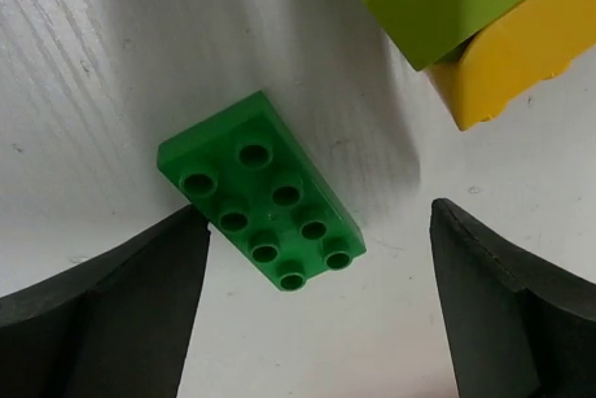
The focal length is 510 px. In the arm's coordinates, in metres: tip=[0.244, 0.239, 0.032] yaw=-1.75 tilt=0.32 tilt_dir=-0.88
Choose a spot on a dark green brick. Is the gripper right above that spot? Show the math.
Dark green brick: at (262, 191)
Going straight down, the gripper lands at: (318, 212)
Offset right in the picture ≈ -0.016 m
Offset up in the picture ≈ 0.014 m
Picture right, in the arm's axes = (cos(yaw), sin(yaw)) = (cos(-1.75), sin(-1.75)) = (-0.178, -0.984)
Picture up, in the arm's axes = (-sin(yaw), cos(yaw)) = (0.984, -0.178)
Move = offset right × picture right + offset up × picture up = -0.016 × (-0.178, -0.984) + 0.014 × (0.984, -0.178) = (0.017, 0.013) m
New position = tip + move = (0.244, 0.239) + (0.017, 0.013) = (0.261, 0.252) m
Distance to move = √(0.017² + 0.013²) = 0.021 m
Lined up (within 0.02 m)? 0.021 ≥ 0.02, so no
